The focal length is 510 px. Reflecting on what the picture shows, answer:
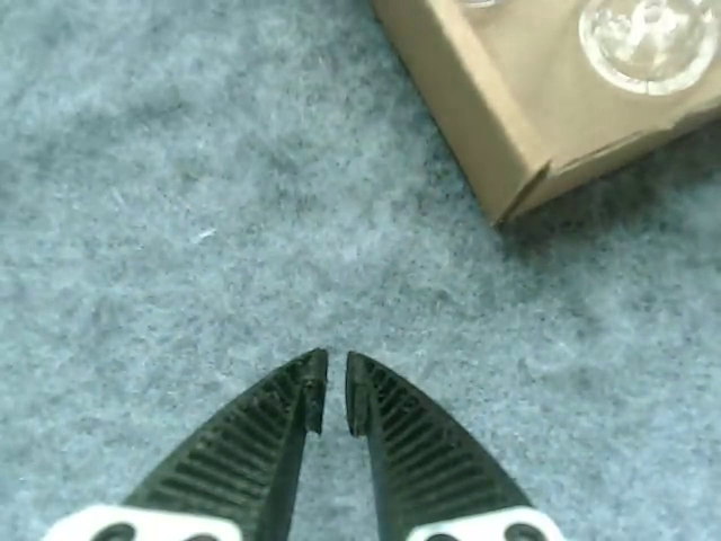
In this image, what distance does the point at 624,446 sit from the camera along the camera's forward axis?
0.13 meters

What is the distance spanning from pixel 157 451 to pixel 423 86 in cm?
12.3

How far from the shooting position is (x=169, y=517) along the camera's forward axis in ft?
0.24

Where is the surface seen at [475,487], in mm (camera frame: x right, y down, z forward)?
(17, 36, 84)

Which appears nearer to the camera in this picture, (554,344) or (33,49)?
(554,344)

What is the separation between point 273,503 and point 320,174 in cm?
9.1

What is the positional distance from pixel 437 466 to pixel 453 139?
8.5cm

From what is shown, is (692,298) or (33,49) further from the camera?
(33,49)

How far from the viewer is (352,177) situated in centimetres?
14.6

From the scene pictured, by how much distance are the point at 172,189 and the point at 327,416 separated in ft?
0.26

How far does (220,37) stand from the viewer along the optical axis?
154mm

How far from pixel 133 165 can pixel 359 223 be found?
0.07 meters

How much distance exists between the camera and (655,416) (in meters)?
0.13

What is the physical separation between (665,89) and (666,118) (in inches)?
2.00

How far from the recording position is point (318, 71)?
151 millimetres

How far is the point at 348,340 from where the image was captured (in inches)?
5.45

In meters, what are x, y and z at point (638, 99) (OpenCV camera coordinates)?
(0.075, -0.049, 0.146)

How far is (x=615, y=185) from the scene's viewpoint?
0.466 feet

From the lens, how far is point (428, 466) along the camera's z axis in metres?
0.09

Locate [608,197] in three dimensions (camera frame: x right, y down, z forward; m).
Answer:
(0.065, -0.020, 0.141)
